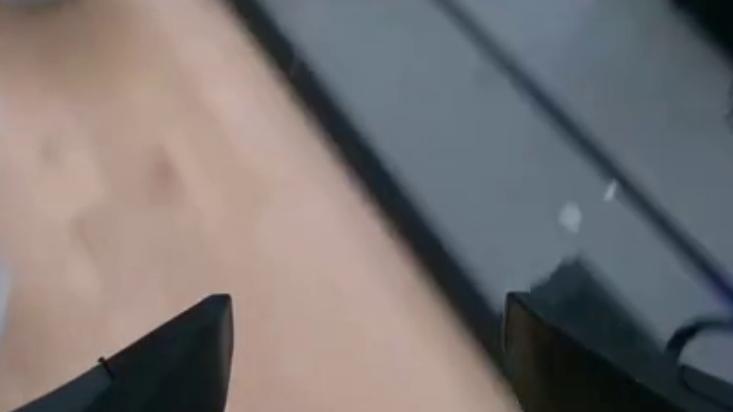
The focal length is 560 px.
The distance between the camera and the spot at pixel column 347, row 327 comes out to 0.35 m.
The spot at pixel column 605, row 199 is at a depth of 1.62 m.
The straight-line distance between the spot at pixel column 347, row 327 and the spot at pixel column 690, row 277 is 1.46 m.
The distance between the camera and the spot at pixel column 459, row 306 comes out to 0.37 m.
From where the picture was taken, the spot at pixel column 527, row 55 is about 1.90 m away.
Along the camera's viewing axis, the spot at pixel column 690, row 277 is 1.53 m out.
